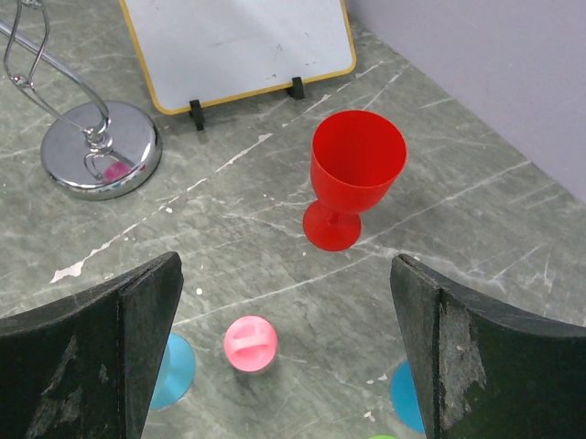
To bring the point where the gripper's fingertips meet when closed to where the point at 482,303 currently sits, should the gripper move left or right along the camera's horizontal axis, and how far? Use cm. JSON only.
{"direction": "right", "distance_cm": 5.0}

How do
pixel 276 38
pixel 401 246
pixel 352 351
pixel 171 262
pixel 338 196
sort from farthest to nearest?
pixel 276 38
pixel 401 246
pixel 352 351
pixel 338 196
pixel 171 262

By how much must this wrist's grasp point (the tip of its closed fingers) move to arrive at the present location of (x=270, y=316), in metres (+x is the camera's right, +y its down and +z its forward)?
(-0.030, 0.097, 0.260)

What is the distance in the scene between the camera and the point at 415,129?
536mm

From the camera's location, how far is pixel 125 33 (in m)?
0.565

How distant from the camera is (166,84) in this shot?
471 millimetres

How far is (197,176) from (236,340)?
264 millimetres

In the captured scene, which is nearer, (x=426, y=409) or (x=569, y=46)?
(x=426, y=409)

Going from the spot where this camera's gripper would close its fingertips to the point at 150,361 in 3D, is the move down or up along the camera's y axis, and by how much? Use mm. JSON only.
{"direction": "down", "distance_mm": 30}

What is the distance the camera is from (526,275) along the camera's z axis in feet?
1.498

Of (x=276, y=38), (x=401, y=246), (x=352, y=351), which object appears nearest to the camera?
(x=352, y=351)

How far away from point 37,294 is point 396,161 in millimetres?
410

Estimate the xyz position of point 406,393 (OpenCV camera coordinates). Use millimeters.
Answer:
(115, 191, 385)

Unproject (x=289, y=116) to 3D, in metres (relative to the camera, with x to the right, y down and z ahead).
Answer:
(-0.015, -0.146, 0.525)

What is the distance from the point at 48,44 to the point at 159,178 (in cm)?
30.3

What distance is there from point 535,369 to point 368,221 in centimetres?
41.0

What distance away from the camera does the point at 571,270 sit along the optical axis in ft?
1.526

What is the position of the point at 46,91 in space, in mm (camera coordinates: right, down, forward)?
(-361, -178, 506)

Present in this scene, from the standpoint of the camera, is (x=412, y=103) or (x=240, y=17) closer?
(x=240, y=17)

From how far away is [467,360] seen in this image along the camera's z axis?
8.4cm

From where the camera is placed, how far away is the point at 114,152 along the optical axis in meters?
0.451

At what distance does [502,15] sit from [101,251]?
0.569 metres

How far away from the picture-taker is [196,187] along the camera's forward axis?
466 mm

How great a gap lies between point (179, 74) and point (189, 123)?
6.6 cm

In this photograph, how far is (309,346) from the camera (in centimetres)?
40.0

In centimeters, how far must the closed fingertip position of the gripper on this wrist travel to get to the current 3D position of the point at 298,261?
29.2
